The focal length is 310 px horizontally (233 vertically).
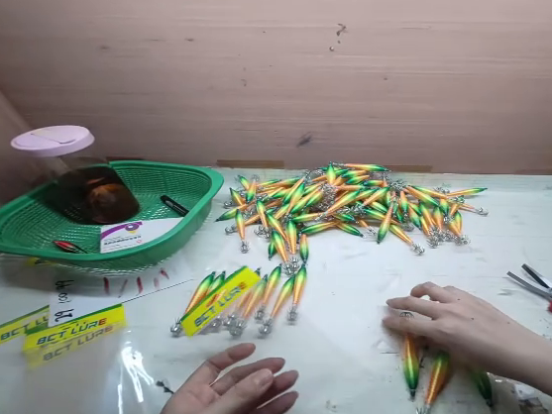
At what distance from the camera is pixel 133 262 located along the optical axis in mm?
438

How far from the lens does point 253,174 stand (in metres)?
0.60

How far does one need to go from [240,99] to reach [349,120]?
172mm

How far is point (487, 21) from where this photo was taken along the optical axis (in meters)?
0.33

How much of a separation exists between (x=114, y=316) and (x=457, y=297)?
0.40 meters

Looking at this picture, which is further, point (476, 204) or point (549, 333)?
point (476, 204)

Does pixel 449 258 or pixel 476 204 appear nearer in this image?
pixel 449 258

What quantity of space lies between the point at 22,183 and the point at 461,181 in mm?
772

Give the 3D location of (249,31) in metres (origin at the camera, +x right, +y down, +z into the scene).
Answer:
(-0.031, -0.295, 0.400)

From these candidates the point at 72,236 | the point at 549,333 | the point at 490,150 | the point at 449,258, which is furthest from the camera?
the point at 72,236

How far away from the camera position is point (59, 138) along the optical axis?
45.4 centimetres

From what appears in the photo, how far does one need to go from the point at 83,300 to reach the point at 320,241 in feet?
1.07

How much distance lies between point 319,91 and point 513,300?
46.3 cm

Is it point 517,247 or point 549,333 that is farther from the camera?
point 517,247

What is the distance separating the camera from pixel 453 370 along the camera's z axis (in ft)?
0.99

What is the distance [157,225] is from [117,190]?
0.354 ft

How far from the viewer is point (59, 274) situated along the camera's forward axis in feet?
1.65

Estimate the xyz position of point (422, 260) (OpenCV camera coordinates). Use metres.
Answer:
(0.218, 0.104, 0.433)

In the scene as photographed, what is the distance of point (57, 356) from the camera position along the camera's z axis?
0.38 meters

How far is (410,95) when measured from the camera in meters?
0.43

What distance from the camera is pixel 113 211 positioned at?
0.58m

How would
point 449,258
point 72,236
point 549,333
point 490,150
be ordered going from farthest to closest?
point 72,236
point 490,150
point 449,258
point 549,333

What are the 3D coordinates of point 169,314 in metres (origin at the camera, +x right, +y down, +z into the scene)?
(-0.125, 0.174, 0.408)
